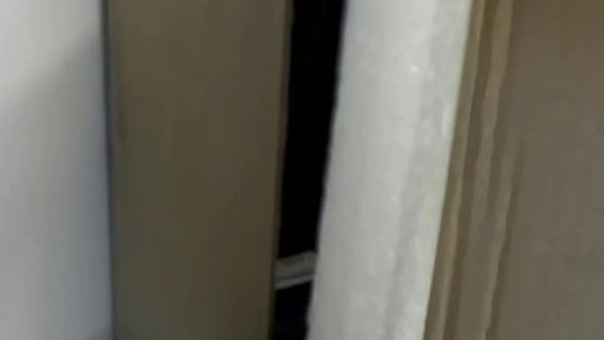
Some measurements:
**Question:** closer one? the spot at pixel (4, 36) / the shallow brown cardboard box at (191, 112)
**Answer:** The spot at pixel (4, 36)

**Question:** between the spot at pixel (135, 239) and the spot at pixel (3, 99) which is further from camera
**Answer:** The spot at pixel (135, 239)

**Question:** Tell me the distance from the viewpoint to the spot at pixel (249, 296).
**Answer:** 5.9 in

**Question:** What's the range from the camera to the spot at pixel (155, 37)?
**Answer:** 5.7 in

